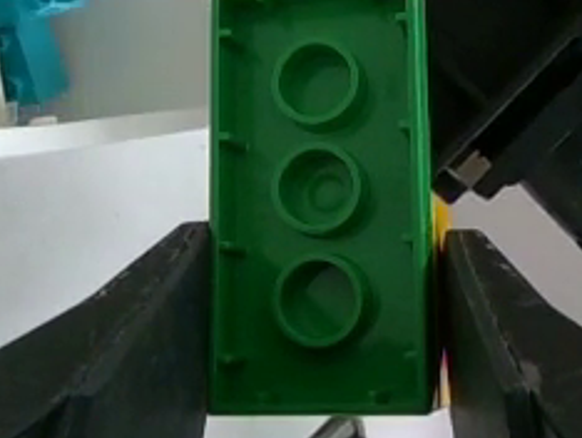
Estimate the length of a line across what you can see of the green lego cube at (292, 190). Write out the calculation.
Actual size ≈ 3.1 cm
Opposite edges: (212, 190), (429, 190)
Apparent size = 429 − 212 = 217 px
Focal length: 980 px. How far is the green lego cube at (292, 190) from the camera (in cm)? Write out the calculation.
Depth = focal length × actual size / apparent size = 980 × 3.1 / 217 = 14.0 cm
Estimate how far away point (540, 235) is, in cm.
77.7
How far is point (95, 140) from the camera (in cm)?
25.5
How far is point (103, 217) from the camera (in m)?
0.411
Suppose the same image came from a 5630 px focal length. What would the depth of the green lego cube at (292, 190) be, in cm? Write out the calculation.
Depth = focal length × actual size / apparent size = 5630 × 3.1 / 217 = 80.4 cm
